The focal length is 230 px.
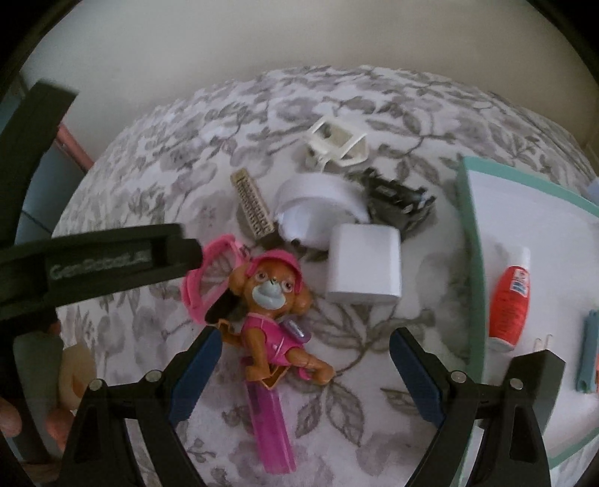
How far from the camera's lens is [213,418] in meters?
0.122

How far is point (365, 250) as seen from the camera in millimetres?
122

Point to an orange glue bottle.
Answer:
(511, 299)

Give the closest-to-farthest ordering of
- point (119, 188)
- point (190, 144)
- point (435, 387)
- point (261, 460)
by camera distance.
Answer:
point (435, 387) → point (261, 460) → point (190, 144) → point (119, 188)

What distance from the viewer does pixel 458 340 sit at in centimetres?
11.2

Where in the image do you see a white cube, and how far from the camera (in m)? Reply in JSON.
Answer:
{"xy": [363, 262], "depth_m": 0.120}

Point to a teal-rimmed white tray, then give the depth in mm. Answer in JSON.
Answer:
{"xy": [471, 244], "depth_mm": 118}

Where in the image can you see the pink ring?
(206,281)

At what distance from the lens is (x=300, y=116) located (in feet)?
0.759

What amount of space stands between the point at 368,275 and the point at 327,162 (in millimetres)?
122

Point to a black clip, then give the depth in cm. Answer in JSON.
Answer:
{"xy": [400, 198], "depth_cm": 9.6}

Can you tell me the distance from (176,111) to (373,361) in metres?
0.576

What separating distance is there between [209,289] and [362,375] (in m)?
0.122

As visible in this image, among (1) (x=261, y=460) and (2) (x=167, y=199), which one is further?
(2) (x=167, y=199)

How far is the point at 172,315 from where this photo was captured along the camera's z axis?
0.527 feet

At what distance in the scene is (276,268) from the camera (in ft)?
0.408

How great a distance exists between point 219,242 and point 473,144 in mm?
265

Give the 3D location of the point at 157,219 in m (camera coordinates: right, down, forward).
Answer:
(-0.160, -0.049, 0.214)

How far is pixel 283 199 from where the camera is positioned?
0.126m

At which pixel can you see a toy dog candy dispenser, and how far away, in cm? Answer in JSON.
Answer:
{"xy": [273, 304], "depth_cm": 11.8}

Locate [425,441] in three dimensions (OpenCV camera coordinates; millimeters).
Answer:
(72, 105, 91)

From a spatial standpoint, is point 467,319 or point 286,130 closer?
point 467,319

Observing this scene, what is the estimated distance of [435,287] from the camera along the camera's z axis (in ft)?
0.424
